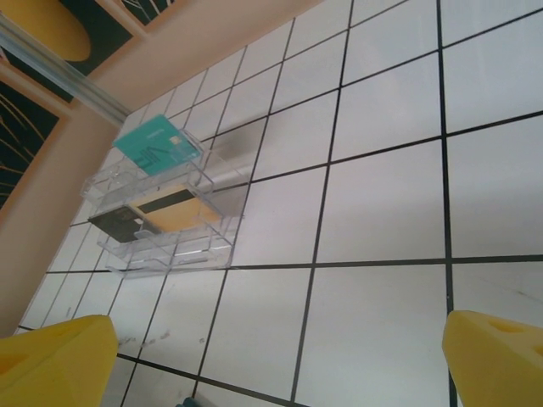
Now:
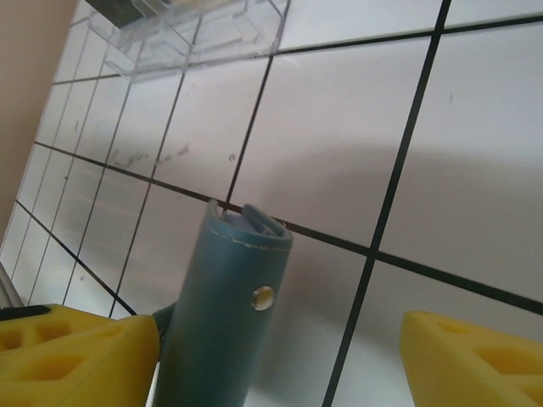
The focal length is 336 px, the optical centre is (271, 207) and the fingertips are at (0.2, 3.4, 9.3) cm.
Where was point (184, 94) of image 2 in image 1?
[166, 291]
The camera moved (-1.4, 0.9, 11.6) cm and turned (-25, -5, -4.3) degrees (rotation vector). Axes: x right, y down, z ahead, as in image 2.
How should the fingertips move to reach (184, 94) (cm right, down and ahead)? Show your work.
Match in image 1: (166, 291)
Lens distortion: small
Without the rotation = (166, 291) rotated by (25, 5, 4.3) degrees = (198, 135)
Parallax in y = 135 - 94 = 41 px
Pixels from centre = 135 - 207 = -72 px
Depth = (focal length · move down - pixels from centre · move ahead) / parallax = (336 · 0.9 - (-72) · 11.6) / 41 = (302.4 - (-835.2)) / 41 = 1137.6 / 41 = 27.7 cm
Right of the camera = (x - centre x) · depth / focal length = (184 - 271) · 27.7 / 336 = -7.2 cm
Down from the camera = (y - centre y) · depth / focal length = (94 - 207) · 27.7 / 336 = -9.3 cm
From the fingertips = (right, down, depth) - fingertips = (-7.2, -9.3, 27.7) - (0.2, 3.4, 9.3) = (-7.4, -12.7, 18.4) cm
Between the fingers? no
